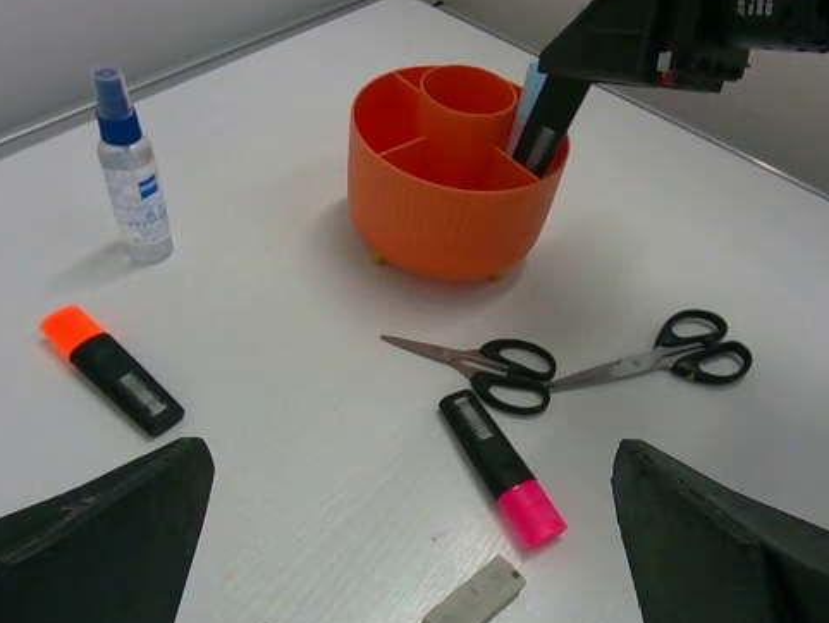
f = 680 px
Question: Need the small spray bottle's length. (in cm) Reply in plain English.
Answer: Roughly 13 cm at its longest.

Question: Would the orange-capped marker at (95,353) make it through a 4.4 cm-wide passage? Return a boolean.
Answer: True

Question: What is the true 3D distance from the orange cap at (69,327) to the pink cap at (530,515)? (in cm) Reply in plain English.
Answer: I'd say 29 cm.

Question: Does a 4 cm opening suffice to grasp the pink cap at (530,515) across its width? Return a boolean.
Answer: True

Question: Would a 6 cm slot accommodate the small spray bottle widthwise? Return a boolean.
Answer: True

